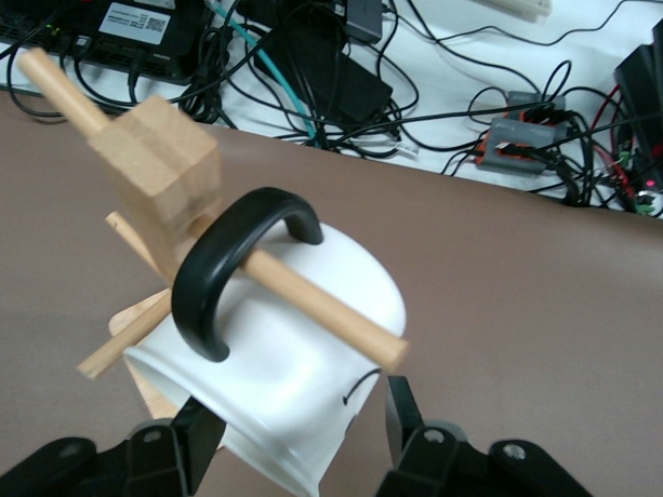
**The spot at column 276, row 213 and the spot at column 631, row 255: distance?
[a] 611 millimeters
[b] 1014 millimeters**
a

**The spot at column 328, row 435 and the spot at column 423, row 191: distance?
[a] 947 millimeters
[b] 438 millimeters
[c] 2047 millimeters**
b

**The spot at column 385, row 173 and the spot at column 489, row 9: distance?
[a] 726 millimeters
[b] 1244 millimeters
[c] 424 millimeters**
c

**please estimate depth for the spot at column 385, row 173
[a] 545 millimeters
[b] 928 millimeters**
a

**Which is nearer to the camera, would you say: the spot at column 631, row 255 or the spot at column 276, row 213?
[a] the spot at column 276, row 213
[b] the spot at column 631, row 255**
a

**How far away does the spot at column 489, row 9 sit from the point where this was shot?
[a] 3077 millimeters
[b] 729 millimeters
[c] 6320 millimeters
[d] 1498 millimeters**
b

